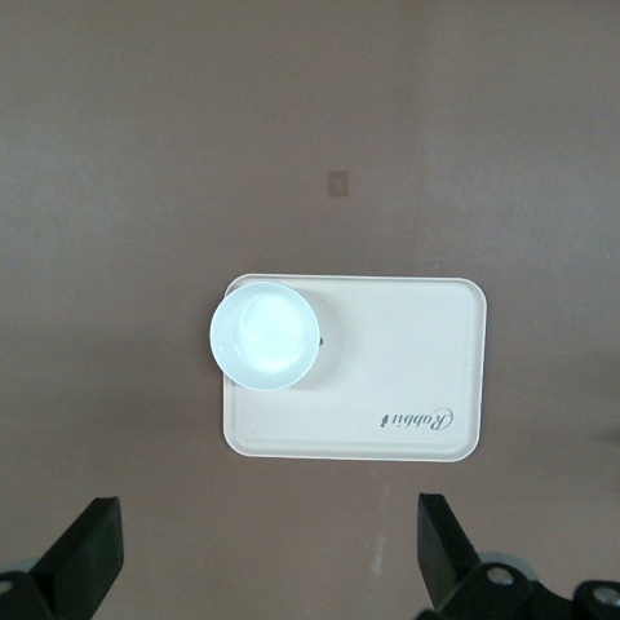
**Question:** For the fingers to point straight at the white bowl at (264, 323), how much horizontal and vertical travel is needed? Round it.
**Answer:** Left: 4 cm; up: 2 cm.

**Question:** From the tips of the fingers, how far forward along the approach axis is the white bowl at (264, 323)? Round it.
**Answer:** 42 cm.

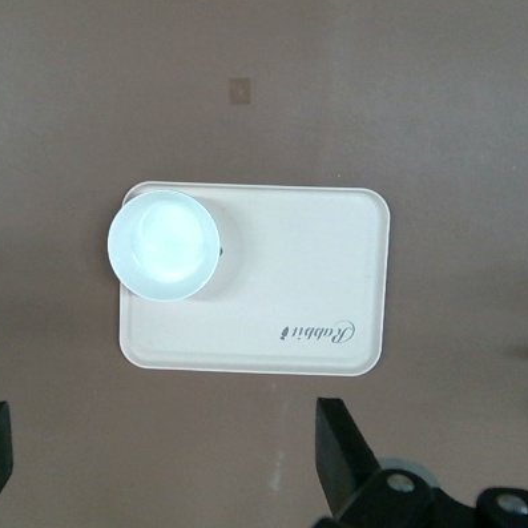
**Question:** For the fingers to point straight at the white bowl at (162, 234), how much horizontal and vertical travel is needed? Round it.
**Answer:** Left: 3 cm; up: 0 cm.

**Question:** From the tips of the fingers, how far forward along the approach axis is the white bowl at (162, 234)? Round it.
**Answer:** 42 cm.

